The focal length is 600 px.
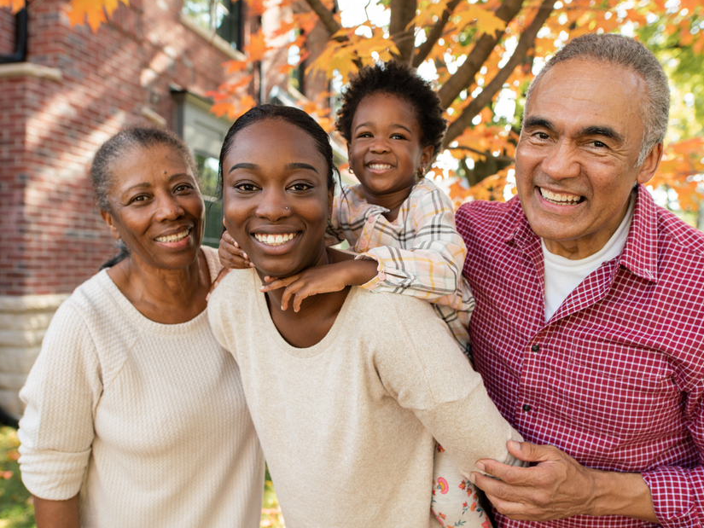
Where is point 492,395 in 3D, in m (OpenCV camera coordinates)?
(0.44, 0.42, 1.87)

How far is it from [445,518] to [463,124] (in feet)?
7.04

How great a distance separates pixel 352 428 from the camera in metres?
1.57

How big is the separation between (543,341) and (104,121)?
22.1 feet

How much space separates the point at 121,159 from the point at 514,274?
1.31 meters

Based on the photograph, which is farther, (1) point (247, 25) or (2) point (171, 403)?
(1) point (247, 25)

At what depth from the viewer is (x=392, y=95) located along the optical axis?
8.09ft

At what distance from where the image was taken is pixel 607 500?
1.58m

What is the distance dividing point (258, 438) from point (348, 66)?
1953 millimetres

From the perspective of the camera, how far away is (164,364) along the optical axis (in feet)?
6.17

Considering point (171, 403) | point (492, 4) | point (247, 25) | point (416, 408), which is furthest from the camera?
point (247, 25)

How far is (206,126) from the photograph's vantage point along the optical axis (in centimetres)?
929

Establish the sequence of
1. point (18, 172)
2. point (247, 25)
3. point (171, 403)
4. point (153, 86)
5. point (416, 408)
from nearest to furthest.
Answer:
point (416, 408), point (171, 403), point (18, 172), point (153, 86), point (247, 25)

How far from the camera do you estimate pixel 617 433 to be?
1628mm

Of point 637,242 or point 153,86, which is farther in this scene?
point 153,86

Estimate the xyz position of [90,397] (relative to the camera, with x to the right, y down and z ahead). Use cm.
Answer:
(-77, 39, 174)

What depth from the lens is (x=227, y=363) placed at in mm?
2001

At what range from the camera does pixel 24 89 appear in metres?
6.25

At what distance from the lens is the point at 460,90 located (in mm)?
3066

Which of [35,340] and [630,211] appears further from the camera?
[35,340]

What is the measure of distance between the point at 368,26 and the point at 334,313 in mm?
1889

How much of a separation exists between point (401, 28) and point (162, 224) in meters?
1.82

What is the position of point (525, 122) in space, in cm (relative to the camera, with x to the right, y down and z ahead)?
(51, -41, 176)
